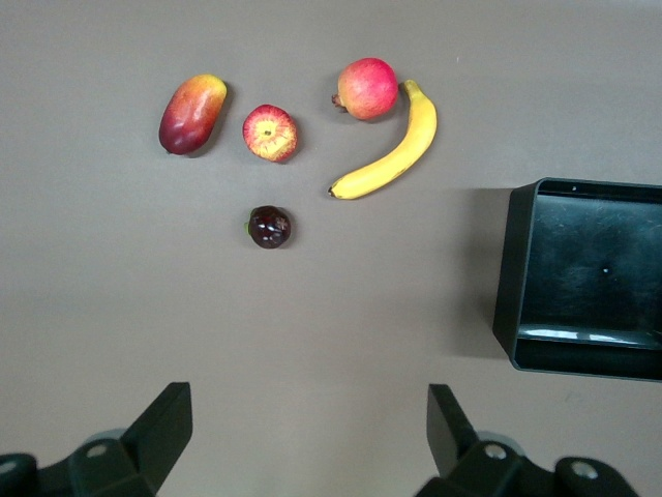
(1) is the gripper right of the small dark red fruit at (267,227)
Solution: Yes.
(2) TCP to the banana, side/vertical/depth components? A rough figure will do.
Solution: 5 cm right / 13 cm up / 40 cm forward.
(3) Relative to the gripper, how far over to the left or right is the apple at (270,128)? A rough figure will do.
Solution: 7 cm left.
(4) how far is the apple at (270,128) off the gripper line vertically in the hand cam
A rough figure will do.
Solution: 19 cm up.
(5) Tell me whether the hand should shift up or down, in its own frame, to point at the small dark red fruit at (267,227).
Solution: Up.
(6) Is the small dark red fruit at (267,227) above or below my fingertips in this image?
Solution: Above.
